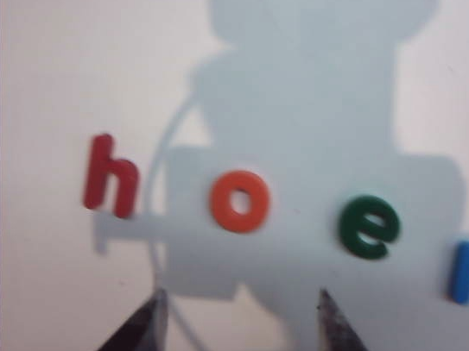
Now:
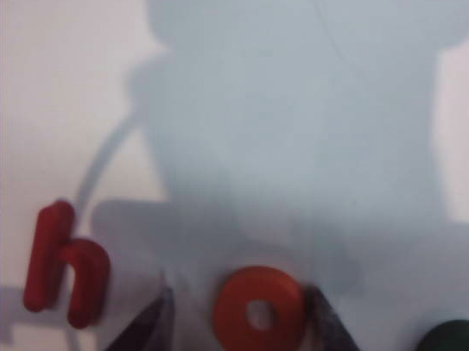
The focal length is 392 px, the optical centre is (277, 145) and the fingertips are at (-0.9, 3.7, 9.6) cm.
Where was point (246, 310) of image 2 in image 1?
[229, 195]
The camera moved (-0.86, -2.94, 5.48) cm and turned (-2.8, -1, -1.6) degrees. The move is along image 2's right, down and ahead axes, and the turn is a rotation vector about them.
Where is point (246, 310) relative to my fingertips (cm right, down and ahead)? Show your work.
In image 1: (229, 195)
Lens distortion: small
Corrected for the turn = (229, 195) rotated by (2.8, 1, 1.6) degrees = (235, 174)
Shift in y = 174 - 310 = -136 px
Pixels from centre = 174 - 145 = 29 px
Depth = (focal length * move down - pixels from centre * move ahead) / shift = (392 * (-2.94) - 29 * 5.48) / (-136) = (-1152.48 - 158.92) / (-136) = -1311.4 / (-136) = 9.6 cm
Right of the camera = (x - centre x) * depth / focal length = (246 - 277) * 9.6 / 392 = -0.8 cm
Down from the camera = (y - centre y) * depth / focal length = (310 - 145) * 9.6 / 392 = 4.0 cm
From the fingertips = (right, down, depth) - fingertips = (-0.8, 4.0, 9.6) - (-0.9, 3.7, 9.6) = (0.1, 0.3, 0.0) cm
Would the fingertips close on that exact spot? yes
